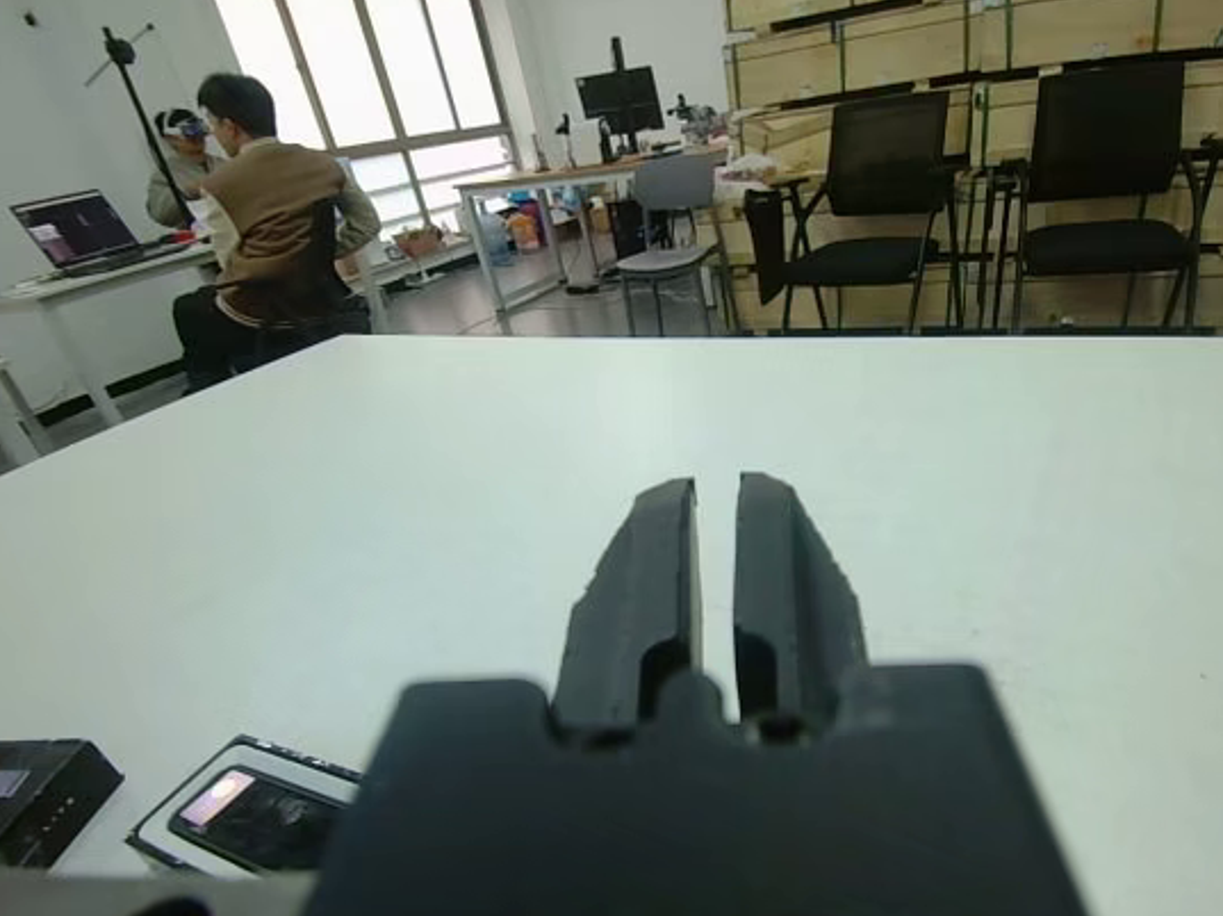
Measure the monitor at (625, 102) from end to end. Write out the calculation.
Real size ≈ 41.4 cm
Edge pixels: (585, 110), (656, 96)
Size in pixels = sqrt((656 - 585)^2 + (110 - 96)^2) = 72 px
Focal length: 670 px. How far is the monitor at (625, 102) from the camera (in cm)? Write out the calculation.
Depth = focal length * real size / size in pixels = 670 * 41.4 / 72 = 385.2 cm
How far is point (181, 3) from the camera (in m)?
3.41
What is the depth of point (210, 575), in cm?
41.6
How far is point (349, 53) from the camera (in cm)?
430.1
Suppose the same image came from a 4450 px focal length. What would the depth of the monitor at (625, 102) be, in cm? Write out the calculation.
Depth = focal length * real size / size in pixels = 4450 * 41.4 / 72 = 2558.8 cm
